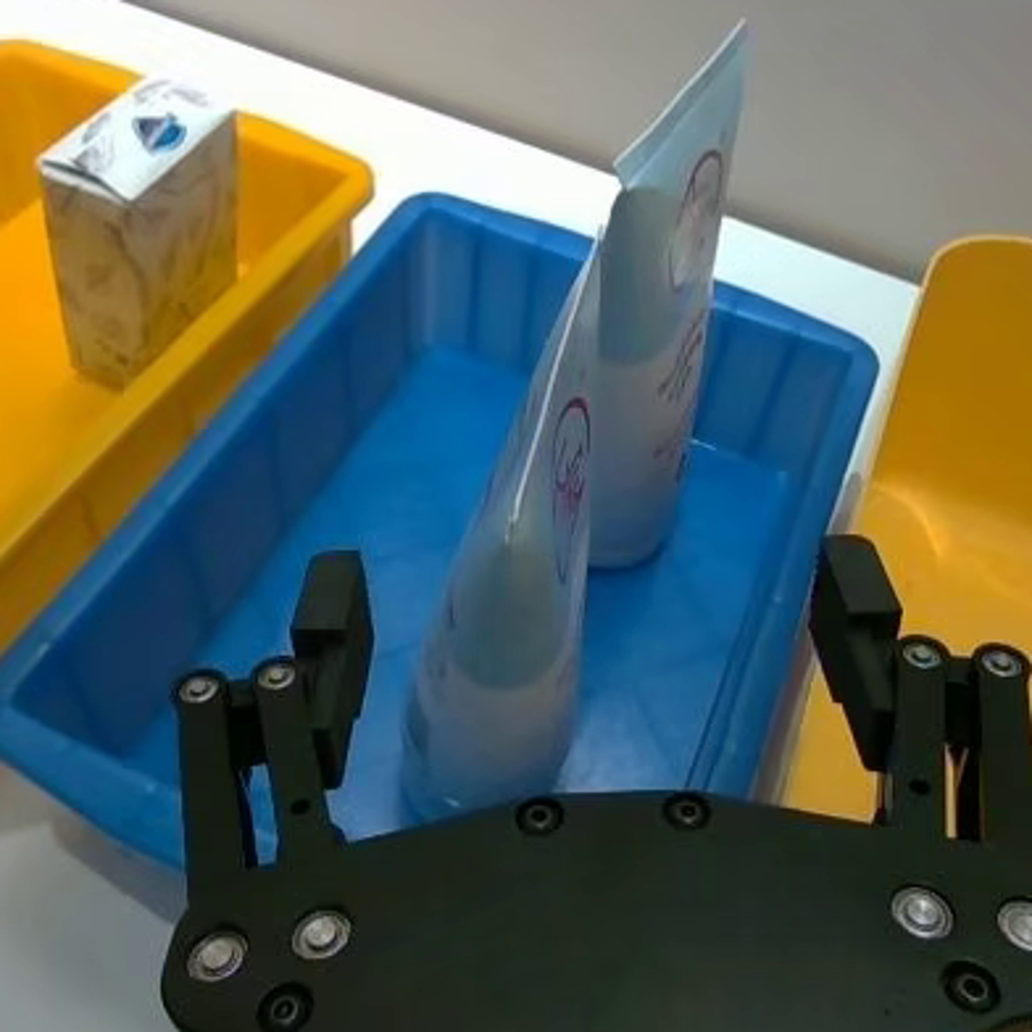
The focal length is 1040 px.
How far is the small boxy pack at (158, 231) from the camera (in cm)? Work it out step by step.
Physical size ≈ 6.4 cm
Endpoints: (48, 237), (235, 227)
Size in pixels = sqrt((235 - 48)^2 + (237 - 227)^2) = 187 px
Distance from the camera = focal length * physical size / size in pixels = 1040 * 6.4 / 187 = 35.6 cm
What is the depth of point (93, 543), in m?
0.309
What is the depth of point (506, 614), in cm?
19.9
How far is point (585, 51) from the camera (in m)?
0.489
